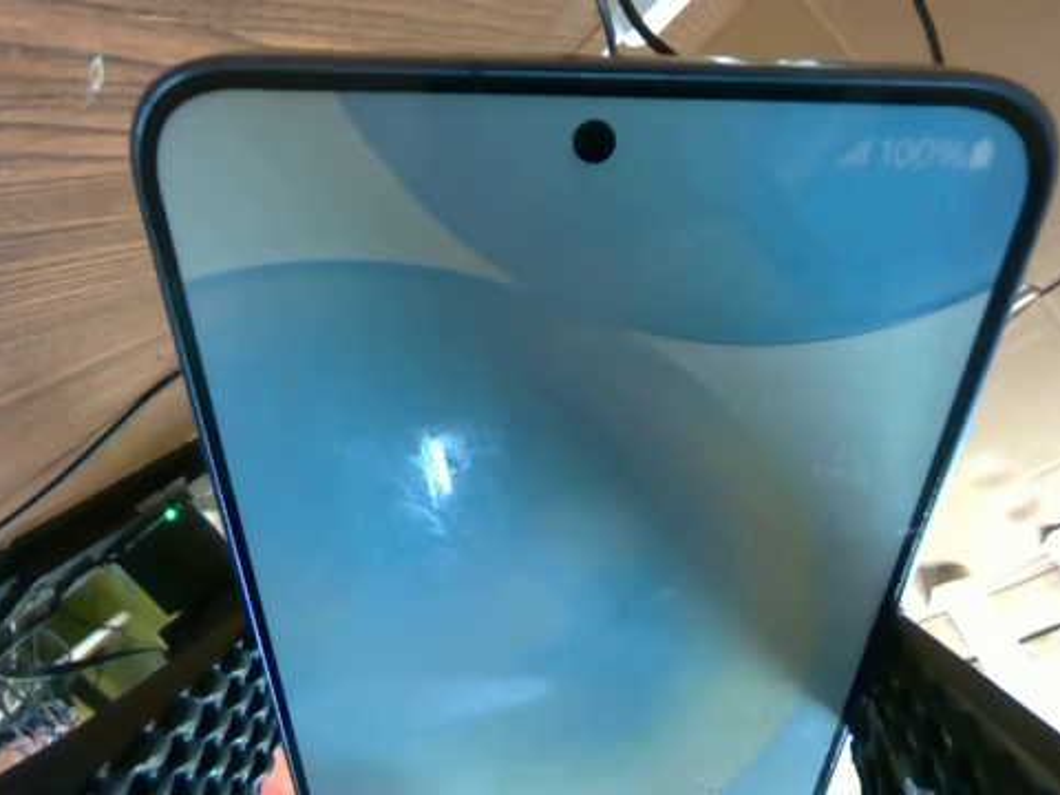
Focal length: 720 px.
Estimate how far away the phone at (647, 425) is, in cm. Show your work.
Real size ≈ 7.5 cm
Edges: (197, 425), (963, 425)
Apparent size = 963 - 197 = 766 px
Depth = focal length × real size / apparent size = 720 × 7.5 / 766 = 7.0 cm
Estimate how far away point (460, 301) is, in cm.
6.4
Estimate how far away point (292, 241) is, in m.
0.06
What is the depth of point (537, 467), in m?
0.07
